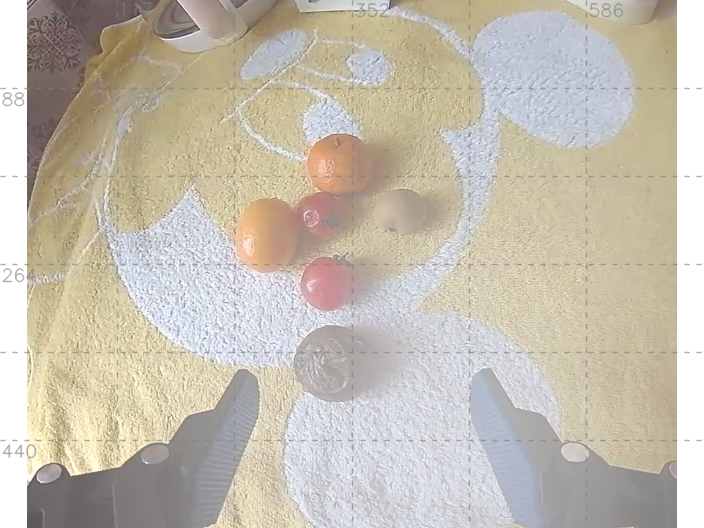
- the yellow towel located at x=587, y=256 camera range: 0.201 meters
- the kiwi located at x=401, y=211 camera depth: 0.214 meters
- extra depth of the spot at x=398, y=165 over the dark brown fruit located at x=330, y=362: 0.056 meters
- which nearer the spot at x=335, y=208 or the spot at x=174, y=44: the spot at x=335, y=208
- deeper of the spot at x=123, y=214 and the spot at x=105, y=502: the spot at x=123, y=214
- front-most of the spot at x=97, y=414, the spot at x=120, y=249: the spot at x=97, y=414
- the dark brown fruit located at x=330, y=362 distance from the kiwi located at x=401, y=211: 0.090 meters
